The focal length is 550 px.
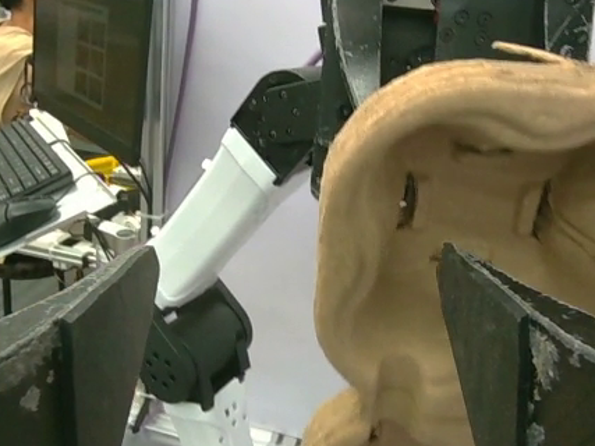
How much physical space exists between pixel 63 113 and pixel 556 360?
0.763 metres

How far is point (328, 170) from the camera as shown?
0.142 meters

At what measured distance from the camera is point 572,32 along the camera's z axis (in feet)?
0.689

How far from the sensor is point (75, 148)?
91.1 cm

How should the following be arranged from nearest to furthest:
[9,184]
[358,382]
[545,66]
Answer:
[545,66], [358,382], [9,184]

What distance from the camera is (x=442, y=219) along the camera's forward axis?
17.9cm

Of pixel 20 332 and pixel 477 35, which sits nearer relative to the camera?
pixel 20 332

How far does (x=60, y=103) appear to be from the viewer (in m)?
0.739

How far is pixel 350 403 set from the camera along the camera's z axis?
188mm

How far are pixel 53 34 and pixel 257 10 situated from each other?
11.15 inches

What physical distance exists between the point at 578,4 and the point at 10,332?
22.6 cm

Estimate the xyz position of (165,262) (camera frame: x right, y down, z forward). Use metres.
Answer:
(-0.107, 0.032, 0.447)

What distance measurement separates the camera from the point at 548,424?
0.290 ft

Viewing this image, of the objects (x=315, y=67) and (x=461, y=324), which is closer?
(x=461, y=324)

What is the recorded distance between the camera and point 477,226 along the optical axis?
181 mm

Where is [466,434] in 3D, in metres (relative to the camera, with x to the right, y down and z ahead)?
(0.051, 0.063, 0.167)

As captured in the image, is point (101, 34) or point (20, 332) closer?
point (20, 332)

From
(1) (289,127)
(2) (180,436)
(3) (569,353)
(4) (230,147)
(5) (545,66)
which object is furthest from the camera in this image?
(2) (180,436)

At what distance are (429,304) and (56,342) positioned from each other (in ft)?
0.403

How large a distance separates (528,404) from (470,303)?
0.033 metres

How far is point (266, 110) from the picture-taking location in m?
0.344

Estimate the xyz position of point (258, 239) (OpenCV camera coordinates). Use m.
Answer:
(-0.055, 0.022, 0.787)

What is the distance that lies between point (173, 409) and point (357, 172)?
41.3 cm
